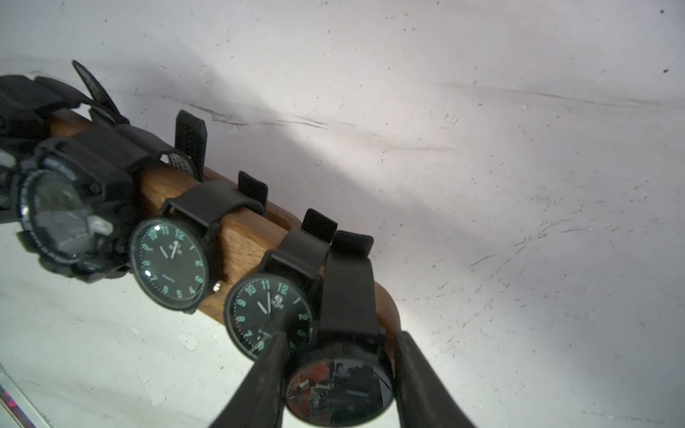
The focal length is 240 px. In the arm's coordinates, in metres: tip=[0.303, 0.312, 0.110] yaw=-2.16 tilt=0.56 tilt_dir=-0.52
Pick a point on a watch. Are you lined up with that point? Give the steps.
Watch: at (339, 387)
Going straight down, the gripper lands at: (339, 346)
Gap right in the image: about 0.000 m
Gap up in the image: about -0.007 m
Image right, in the arm's axes = (cos(yaw), sin(yaw)) = (cos(-2.16), sin(-2.16)) = (-0.556, -0.831)
Image up, in the arm's axes = (-sin(yaw), cos(yaw)) = (0.831, -0.556)
Move = gap right * image right + gap up * image up = 0.000 * (-0.556, -0.831) + (-0.007) * (0.831, -0.556) = (-0.006, 0.004) m
Goal = tip + move = (0.303, 0.312) + (-0.006, 0.004) = (0.297, 0.316) m
Distance to move = sqrt((-0.006)^2 + 0.004^2) = 0.007 m
Lined up (within 0.02 m)? 0.007 < 0.02, so yes
